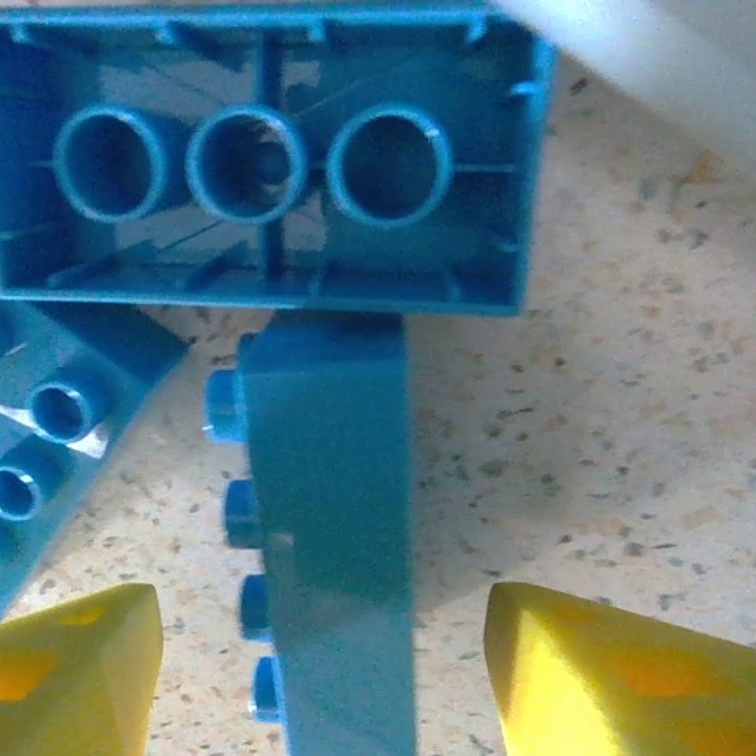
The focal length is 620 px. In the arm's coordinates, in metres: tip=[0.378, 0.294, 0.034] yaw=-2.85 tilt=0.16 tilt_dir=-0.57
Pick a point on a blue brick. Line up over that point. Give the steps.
Blue brick: at (270, 156)
Going straight down, the gripper lands at: (321, 613)
Offset right in the picture: about -0.008 m
Offset up in the picture: about 0.065 m
Picture right, in the arm's axes = (cos(yaw), sin(yaw)) = (cos(-2.85), sin(-2.85)) = (-0.958, -0.287)
Picture up, in the arm's axes = (-sin(yaw), cos(yaw)) = (0.287, -0.958)
Move = offset right * picture right + offset up * picture up = -0.008 * (-0.958, -0.287) + 0.065 * (0.287, -0.958) = (0.026, -0.060) m
Goal = tip + move = (0.378, 0.294) + (0.026, -0.060) = (0.404, 0.234) m
Length of the move = sqrt(0.026^2 + (-0.060)^2) = 0.065 m
Lined up to begin with (within 0.02 m)? 0.065 >= 0.02, so no
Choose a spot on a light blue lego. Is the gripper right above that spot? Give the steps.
Light blue lego: at (315, 394)
Going straight down, the gripper lands at: (321, 613)
Offset right in the picture: about 0.001 m
Offset up in the picture: about 0.041 m
Picture right, in the arm's axes = (cos(yaw), sin(yaw)) = (cos(-2.85), sin(-2.85)) = (-0.958, -0.287)
Picture up, in the arm's axes = (-sin(yaw), cos(yaw)) = (0.287, -0.958)
Move = offset right * picture right + offset up * picture up = 0.001 * (-0.958, -0.287) + 0.041 * (0.287, -0.958) = (0.011, -0.040) m
Goal = tip + move = (0.378, 0.294) + (0.011, -0.040) = (0.389, 0.254) m
Length of the move = sqrt(0.011^2 + (-0.040)^2) = 0.041 m
Lined up (within 0.02 m)? 0.041 >= 0.02, so no
